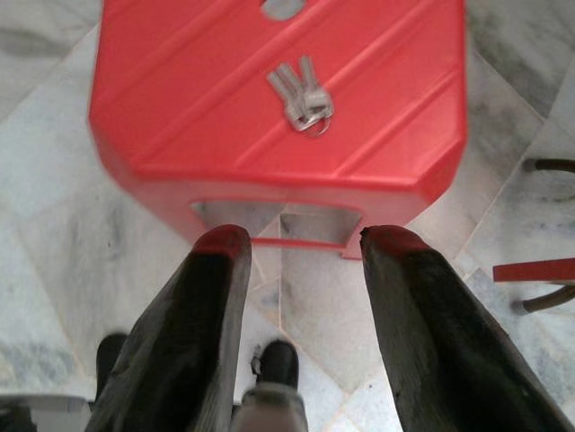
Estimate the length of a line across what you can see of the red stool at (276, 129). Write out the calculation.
Real span ~ 25.3 cm
Edges: (92, 129), (464, 129)
Span in the image = 464 - 92 = 372 px
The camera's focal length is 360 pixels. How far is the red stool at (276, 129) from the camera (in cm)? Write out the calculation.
Depth = focal length * real span / span in the image = 360 * 25.3 / 372 = 24.5 cm
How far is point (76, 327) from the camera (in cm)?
65.8
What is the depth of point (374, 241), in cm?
8.9
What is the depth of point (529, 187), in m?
0.680
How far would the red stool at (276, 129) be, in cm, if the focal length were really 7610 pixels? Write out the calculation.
Depth = focal length * real span / span in the image = 7610 * 25.3 / 372 = 517.6 cm
